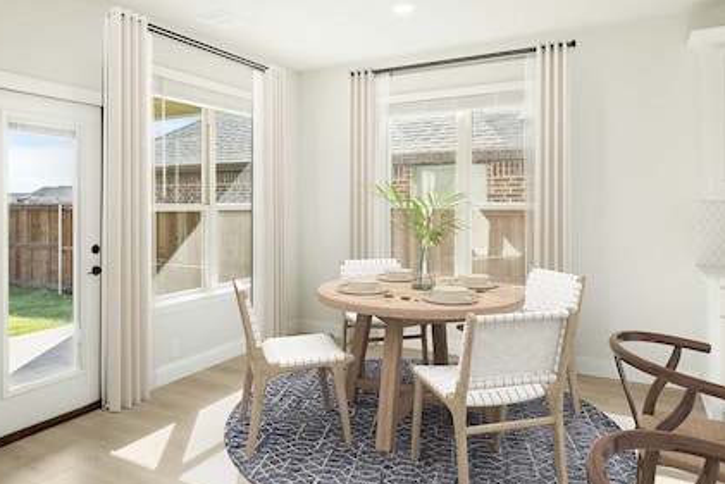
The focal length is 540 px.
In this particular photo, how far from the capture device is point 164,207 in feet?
13.4

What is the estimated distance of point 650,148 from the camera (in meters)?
4.29

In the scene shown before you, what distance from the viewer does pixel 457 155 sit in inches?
196

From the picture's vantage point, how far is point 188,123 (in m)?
4.24

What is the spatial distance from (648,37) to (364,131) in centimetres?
238

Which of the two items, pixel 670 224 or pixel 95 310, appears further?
pixel 670 224

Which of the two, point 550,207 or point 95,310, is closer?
point 95,310

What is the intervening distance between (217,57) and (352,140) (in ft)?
4.89

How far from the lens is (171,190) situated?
4.15m

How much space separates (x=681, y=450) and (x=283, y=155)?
14.0 ft

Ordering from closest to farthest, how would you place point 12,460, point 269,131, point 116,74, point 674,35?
point 12,460, point 116,74, point 674,35, point 269,131

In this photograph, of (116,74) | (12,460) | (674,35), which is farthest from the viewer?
(674,35)

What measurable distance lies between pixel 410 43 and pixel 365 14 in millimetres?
893

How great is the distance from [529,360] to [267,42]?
3.31 m

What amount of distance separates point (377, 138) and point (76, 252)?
290 cm

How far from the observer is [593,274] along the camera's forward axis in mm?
4548

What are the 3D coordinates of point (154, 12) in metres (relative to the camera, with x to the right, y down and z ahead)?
(-1.51, -1.66, 3.69)

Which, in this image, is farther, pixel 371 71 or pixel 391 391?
pixel 371 71

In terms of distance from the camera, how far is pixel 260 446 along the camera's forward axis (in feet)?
10.1

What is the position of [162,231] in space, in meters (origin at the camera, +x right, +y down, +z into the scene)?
(-1.55, -0.08, 4.08)

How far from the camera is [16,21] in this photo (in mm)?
2838

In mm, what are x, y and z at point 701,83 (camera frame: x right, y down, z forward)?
(2301, -1099, 3920)

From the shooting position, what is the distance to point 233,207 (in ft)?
15.8
